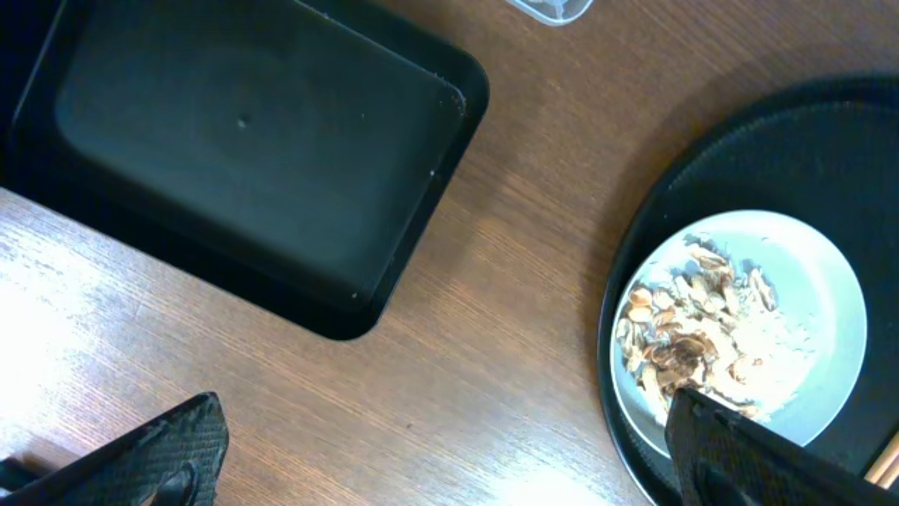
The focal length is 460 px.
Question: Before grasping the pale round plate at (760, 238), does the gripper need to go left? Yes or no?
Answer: No.

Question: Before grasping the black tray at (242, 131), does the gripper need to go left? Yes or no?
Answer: Yes.

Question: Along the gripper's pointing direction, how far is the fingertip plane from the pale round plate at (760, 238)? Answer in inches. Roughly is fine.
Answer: 9 inches.

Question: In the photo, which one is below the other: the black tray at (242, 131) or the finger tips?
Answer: The finger tips.

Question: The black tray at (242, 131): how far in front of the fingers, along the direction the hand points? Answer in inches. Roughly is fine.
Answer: 9 inches.

